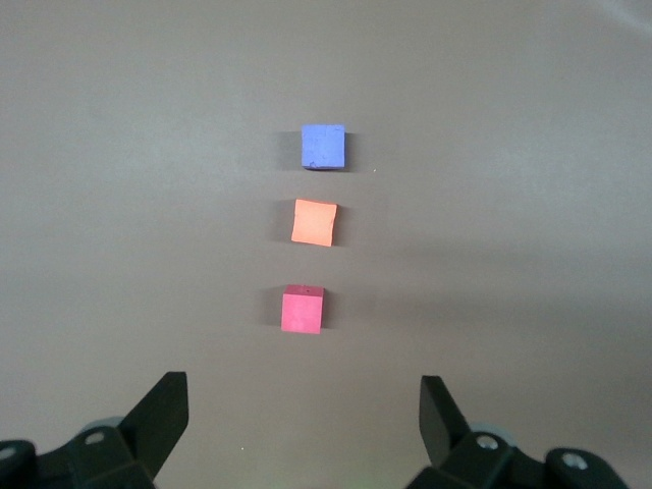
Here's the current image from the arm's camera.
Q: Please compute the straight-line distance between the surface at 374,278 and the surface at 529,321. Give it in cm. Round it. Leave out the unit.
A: 27
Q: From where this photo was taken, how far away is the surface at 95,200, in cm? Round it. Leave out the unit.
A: 63
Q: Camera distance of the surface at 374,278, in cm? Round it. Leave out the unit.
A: 65
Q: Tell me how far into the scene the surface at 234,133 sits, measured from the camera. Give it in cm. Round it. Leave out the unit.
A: 62
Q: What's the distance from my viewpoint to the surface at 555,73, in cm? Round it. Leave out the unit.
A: 60
